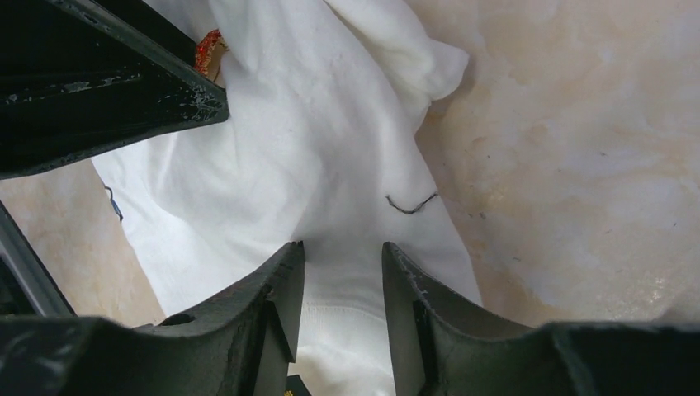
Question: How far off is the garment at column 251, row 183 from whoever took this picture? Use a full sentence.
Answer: In this image, the depth of the garment at column 251, row 183 is roughly 5.8 inches.

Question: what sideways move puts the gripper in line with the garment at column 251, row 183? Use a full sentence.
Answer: To line the gripper up with the garment at column 251, row 183, it needs to move 1.5 inches to the left.

